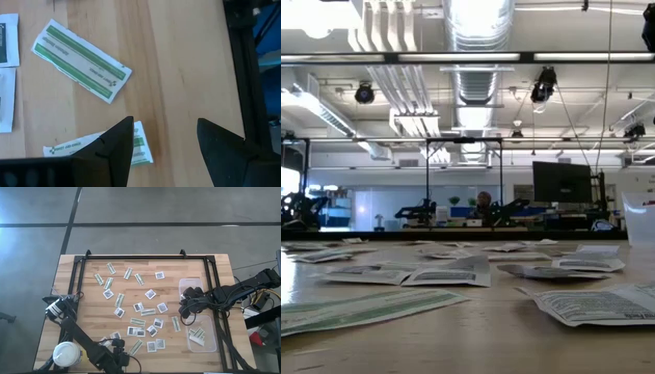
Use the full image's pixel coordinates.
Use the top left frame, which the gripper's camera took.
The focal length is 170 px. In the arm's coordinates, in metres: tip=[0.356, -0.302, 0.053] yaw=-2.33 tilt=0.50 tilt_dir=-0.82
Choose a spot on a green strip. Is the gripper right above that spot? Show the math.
Green strip: at (81, 60)
Spot straight below the gripper: (163, 123)
Offset right in the image ≈ -0.071 m
Offset up in the image ≈ 0.055 m
Image right, in the arm's axes = (cos(yaw), sin(yaw)) = (cos(-2.33), sin(-2.33)) = (-0.688, -0.725)
Image up, in the arm's axes = (-sin(yaw), cos(yaw)) = (0.725, -0.688)
Move = offset right × image right + offset up × image up = -0.071 × (-0.688, -0.725) + 0.055 × (0.725, -0.688) = (0.089, 0.014) m
New position = tip + move = (0.356, -0.302) + (0.089, 0.014) = (0.445, -0.288) m
Distance to move = √(0.089² + 0.014²) = 0.090 m
Lined up (within 0.02 m)? 0.090 ≥ 0.02, so no
